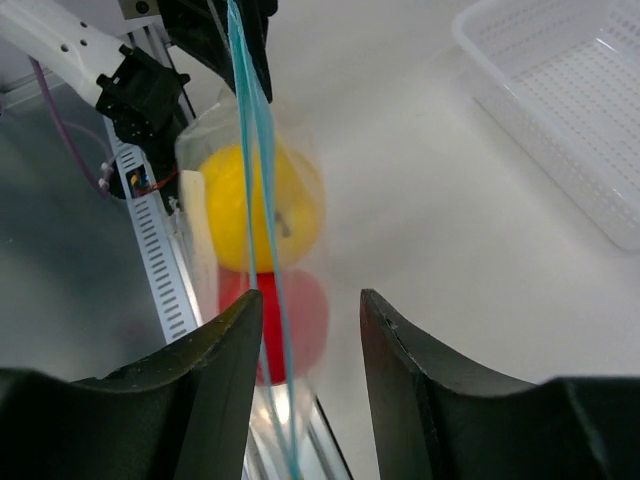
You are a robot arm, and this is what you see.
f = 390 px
Q1. For this image, determine the depth of point (613, 137).
A1. roughly 46.4 centimeters

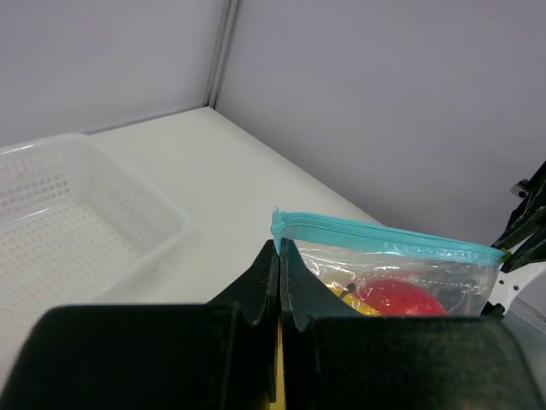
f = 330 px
Q2. For this image, determine the depth of point (115, 378).
A2. roughly 3.0 centimeters

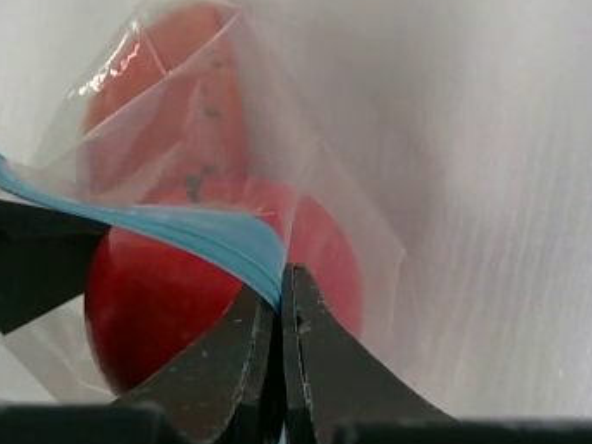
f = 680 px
Q3. For this image, determine the depth of point (216, 301).
A3. roughly 15.9 centimeters

